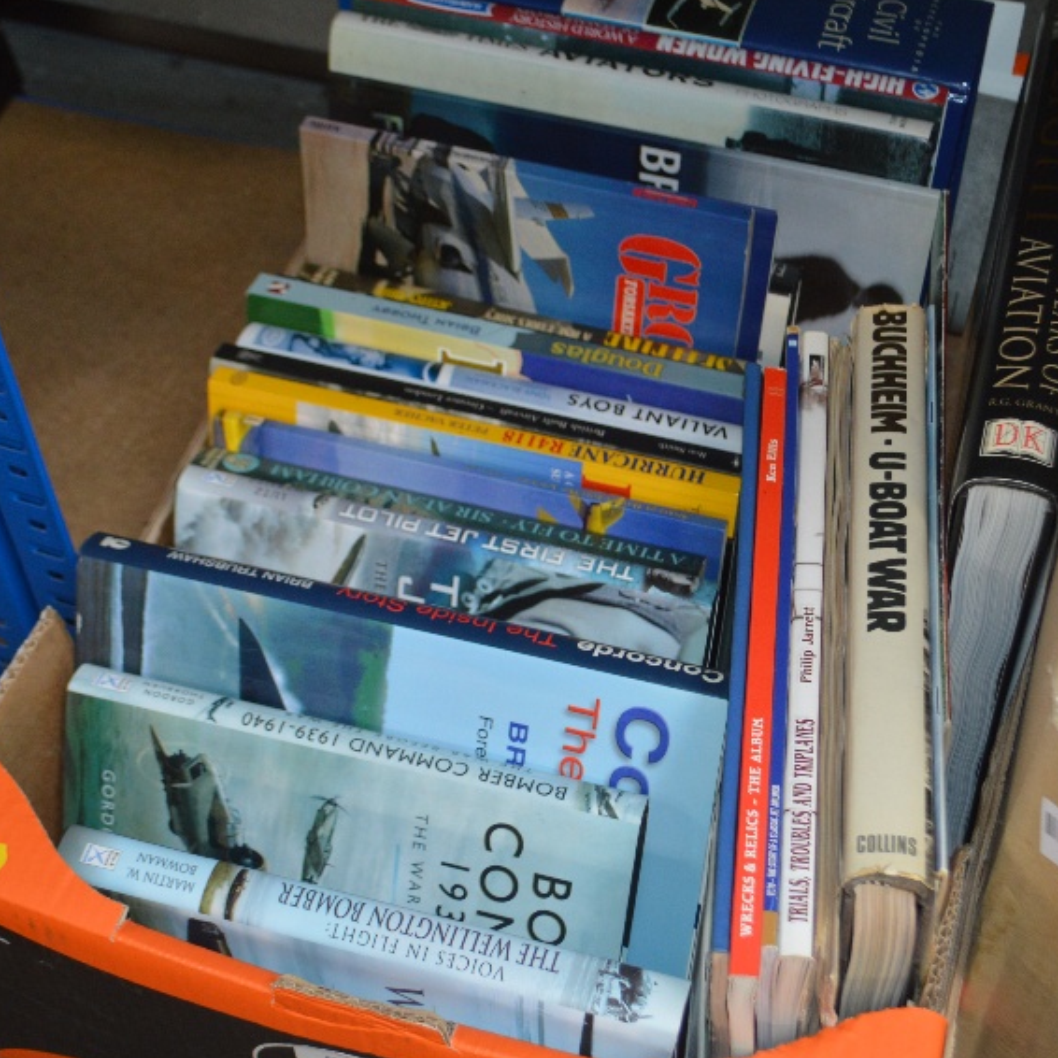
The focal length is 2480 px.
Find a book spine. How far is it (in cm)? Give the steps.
Location: (759, 703)
Edge pixels: (743, 1051), (776, 367)
Size in the image = √((776 − 743)² + (1051 − 367)²) = 685 px
Real size ≈ 24.7 cm
Distance from the camera = focal length × real size ÷ size in the image = 2480 × 24.7 ÷ 685 = 89.4 cm
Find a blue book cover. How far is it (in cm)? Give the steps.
Location: (430, 692)
Edge pixels: (77, 563), (716, 799)
Size in the image = √((716 − 77)² + (799 − 563)²) = 681 px
Real size ≈ 25.4 cm
Distance from the camera = focal length × real size ÷ size in the image = 2480 × 25.4 ÷ 681 = 92.5 cm
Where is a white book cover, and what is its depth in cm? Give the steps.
Location: (391, 950)
Edge pixels: (66, 860), (677, 1034)
Size in the image = √((677 − 66)² + (1034 − 860)²) = 635 px
Real size ≈ 22.9 cm
Distance from the camera = focal length × real size ÷ size in the image = 2480 × 22.9 ÷ 635 = 89.4 cm
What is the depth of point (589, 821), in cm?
89.8
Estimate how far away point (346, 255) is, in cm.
109.9
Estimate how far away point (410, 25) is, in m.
1.07
